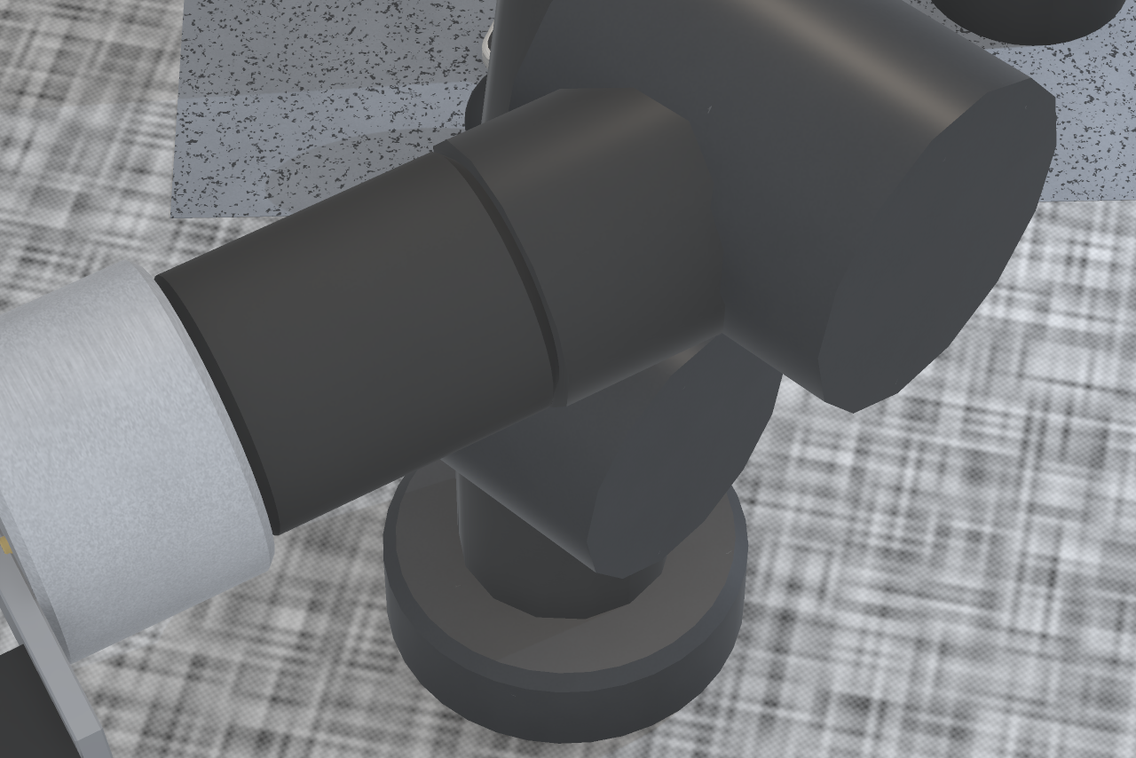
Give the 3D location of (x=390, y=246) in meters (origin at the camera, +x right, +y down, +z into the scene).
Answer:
(-0.037, -0.027, 0.687)

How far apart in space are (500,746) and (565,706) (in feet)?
0.101

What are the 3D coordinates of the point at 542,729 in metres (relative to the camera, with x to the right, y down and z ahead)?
(-0.007, 0.103, 0.974)

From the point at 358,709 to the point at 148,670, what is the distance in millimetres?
65

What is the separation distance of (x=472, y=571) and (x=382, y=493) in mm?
74

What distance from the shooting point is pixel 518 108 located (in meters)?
0.713

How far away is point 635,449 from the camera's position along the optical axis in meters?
0.883

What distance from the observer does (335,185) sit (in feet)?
3.691

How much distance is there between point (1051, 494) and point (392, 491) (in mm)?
207

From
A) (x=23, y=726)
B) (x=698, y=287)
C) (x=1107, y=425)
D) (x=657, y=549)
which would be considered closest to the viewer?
(x=23, y=726)

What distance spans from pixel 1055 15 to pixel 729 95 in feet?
1.593

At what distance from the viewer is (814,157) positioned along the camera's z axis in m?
0.686

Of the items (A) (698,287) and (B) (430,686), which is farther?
(B) (430,686)

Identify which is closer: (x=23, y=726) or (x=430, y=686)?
(x=23, y=726)

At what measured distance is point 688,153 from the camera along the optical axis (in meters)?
0.698

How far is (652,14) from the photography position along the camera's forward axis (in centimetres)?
70.8

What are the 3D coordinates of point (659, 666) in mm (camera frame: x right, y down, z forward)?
(27, 83, 963)

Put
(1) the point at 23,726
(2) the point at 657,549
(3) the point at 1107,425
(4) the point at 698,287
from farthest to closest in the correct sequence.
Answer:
(3) the point at 1107,425, (2) the point at 657,549, (4) the point at 698,287, (1) the point at 23,726

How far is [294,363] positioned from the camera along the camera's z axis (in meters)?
0.677

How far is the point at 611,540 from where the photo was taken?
2.963 feet

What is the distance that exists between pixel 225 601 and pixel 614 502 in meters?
0.175

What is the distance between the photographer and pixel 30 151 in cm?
113.5
